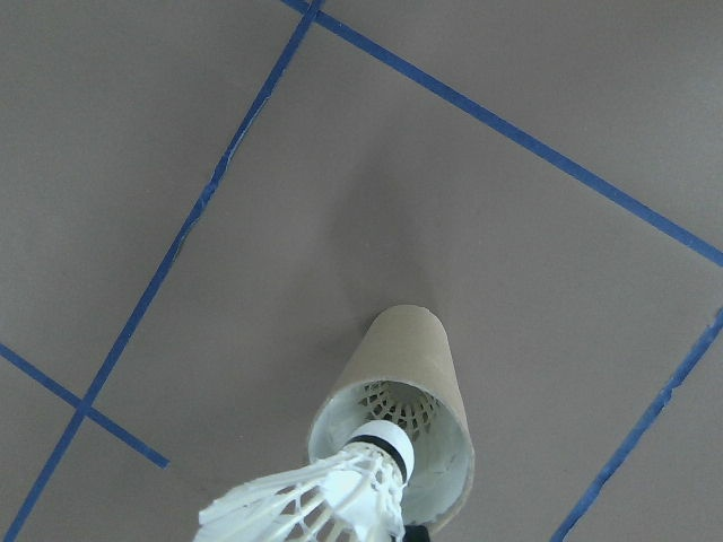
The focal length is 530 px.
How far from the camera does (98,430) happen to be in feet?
1.550

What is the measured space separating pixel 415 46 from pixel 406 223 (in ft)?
0.453

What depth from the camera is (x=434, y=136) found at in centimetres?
42.0

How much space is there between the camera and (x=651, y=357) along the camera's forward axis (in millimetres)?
409

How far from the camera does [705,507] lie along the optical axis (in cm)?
40.9

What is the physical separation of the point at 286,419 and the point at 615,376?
0.874 ft

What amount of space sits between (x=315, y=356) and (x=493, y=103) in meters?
0.247

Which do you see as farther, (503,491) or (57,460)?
(57,460)

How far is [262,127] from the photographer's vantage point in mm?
437

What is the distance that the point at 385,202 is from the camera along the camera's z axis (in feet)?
1.403

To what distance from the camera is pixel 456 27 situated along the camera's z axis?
0.412 metres

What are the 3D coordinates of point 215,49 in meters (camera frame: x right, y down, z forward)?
(-0.120, -0.191, 0.439)

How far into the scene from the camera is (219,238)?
448 mm

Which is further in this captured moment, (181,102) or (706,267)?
(181,102)

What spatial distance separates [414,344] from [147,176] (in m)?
0.285

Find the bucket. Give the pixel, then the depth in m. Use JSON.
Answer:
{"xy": [389, 346], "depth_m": 0.308}

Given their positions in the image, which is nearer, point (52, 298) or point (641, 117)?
point (641, 117)

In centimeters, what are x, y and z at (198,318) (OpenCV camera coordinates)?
(-13.9, 3.3, 45.4)

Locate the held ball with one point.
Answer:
[329,499]
